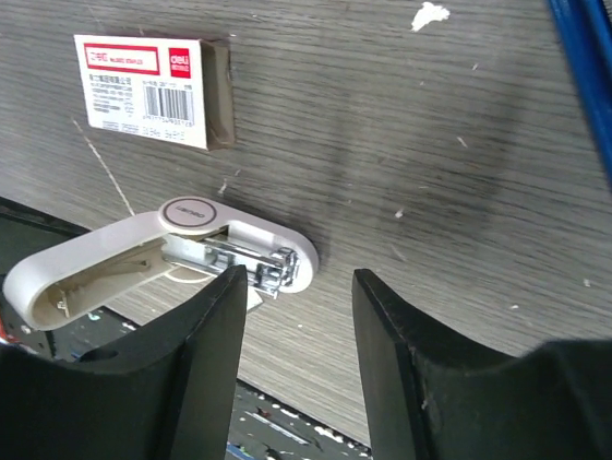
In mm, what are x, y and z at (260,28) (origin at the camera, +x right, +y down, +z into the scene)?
(-16, -70, 147)

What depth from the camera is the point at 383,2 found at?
0.125 meters

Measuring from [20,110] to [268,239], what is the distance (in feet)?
0.577

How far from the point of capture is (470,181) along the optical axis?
0.440 ft

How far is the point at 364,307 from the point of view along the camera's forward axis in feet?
0.398

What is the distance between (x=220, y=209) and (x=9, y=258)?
0.267 feet

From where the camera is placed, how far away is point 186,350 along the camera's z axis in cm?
7.8

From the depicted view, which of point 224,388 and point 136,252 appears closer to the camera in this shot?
point 224,388

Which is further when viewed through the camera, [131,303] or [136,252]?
[131,303]

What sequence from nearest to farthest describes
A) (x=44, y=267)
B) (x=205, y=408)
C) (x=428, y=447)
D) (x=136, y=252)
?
(x=428, y=447)
(x=205, y=408)
(x=44, y=267)
(x=136, y=252)

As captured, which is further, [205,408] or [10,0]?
[10,0]

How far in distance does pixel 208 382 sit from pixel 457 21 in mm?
113

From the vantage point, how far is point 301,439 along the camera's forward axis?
0.235 meters

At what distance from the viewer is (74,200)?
0.816 feet

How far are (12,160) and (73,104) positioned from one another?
3.39 inches

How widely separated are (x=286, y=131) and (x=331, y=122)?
19mm

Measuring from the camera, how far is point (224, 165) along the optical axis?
0.595 feet

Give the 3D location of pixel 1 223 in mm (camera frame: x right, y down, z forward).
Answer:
(-106, -2, 147)

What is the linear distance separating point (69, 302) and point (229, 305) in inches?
2.71

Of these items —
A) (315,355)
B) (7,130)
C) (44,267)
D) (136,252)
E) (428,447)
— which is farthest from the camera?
(7,130)

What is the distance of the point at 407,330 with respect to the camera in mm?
89

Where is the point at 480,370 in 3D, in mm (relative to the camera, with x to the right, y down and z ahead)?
(18, 14, 43)

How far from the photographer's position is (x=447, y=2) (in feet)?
0.383
